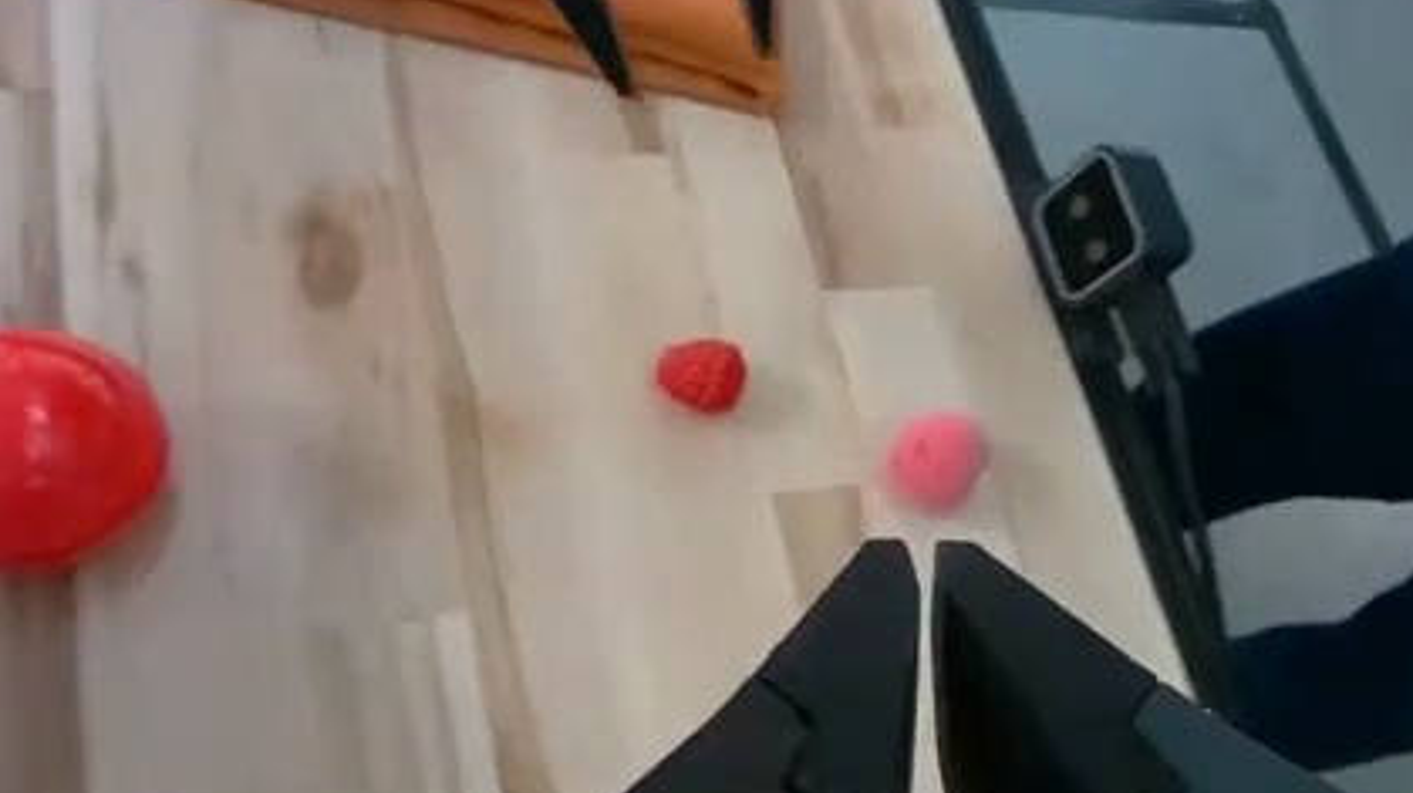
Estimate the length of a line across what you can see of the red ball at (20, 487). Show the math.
Physical span ≈ 5.5 cm
Edges: (20, 329), (20, 575)
Span in the image = 575 - 329 = 246 px
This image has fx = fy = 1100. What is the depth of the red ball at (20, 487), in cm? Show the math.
Depth = focal length · physical span / span in the image = 1100 · 5.5 / 246 = 24.6 cm
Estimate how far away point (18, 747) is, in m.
0.241
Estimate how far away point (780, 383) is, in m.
0.359
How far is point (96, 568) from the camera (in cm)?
26.1
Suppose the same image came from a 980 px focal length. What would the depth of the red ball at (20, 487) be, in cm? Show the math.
Depth = focal length · physical span / span in the image = 980 · 5.5 / 246 = 21.9 cm
